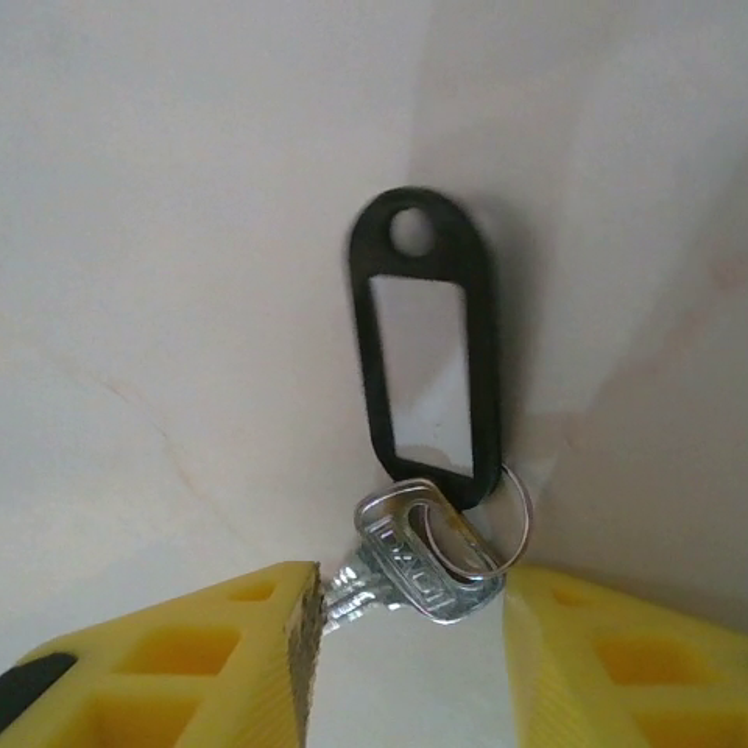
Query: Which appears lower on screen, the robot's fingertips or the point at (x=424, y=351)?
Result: The robot's fingertips are lower in the image.
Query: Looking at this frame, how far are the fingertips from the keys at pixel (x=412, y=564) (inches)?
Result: 0.2 inches from the fingertips.
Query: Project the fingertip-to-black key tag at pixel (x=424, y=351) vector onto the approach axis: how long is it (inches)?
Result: About 0.7 inches.
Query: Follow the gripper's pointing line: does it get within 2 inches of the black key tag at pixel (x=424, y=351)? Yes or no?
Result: Yes.
